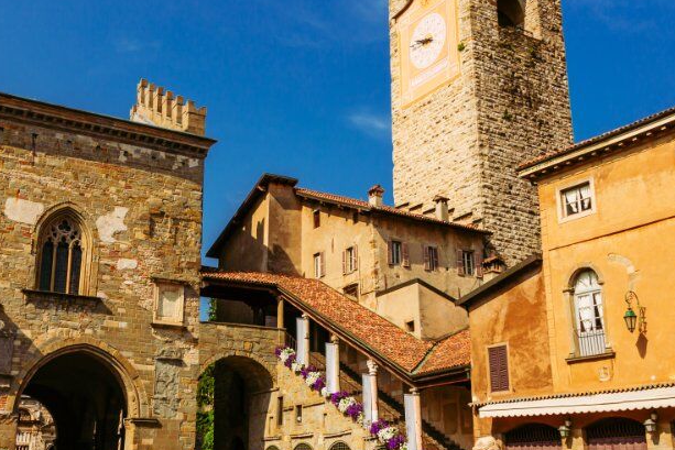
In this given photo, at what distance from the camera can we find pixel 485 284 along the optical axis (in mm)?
23315

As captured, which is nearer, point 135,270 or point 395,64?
point 135,270

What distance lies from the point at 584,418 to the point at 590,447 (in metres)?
0.72

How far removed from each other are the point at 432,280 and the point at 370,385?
30.1ft

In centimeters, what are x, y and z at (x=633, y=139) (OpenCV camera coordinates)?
(725, -211, 2048)

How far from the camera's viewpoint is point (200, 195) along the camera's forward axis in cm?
2829

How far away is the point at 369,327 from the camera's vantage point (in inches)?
1134

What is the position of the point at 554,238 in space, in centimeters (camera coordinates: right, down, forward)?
(575, 35, 2212)

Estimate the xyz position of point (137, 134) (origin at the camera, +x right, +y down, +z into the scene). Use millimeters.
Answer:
(-6818, -3067, 27415)

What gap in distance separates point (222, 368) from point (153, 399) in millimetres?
5425

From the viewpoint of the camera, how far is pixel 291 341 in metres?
29.9

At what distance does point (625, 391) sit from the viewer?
19339 mm

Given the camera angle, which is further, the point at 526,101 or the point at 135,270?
the point at 526,101

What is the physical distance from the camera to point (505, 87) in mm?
37768

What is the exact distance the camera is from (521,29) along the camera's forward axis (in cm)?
4040

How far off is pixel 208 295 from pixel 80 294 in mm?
6428

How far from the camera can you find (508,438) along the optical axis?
22759 millimetres

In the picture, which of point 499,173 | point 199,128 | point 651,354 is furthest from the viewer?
point 499,173

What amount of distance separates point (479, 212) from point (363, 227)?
18.4 ft

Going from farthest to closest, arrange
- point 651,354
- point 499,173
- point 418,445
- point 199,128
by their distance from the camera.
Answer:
point 499,173 > point 199,128 > point 418,445 > point 651,354

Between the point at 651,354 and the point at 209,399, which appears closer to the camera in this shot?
the point at 651,354

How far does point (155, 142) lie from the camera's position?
2776cm

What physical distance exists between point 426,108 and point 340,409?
62.4 ft
